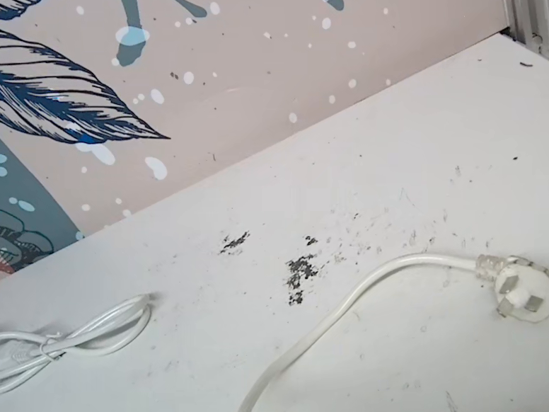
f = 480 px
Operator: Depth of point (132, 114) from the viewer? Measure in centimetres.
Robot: approx. 56.2 cm
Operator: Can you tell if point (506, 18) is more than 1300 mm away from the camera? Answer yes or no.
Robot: no
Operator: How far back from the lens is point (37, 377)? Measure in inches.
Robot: approx. 16.8 in
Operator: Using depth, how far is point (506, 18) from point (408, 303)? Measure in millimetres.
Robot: approx. 405 mm
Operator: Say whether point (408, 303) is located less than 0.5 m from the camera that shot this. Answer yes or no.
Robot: yes
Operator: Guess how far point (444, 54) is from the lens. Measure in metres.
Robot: approx. 0.545 m
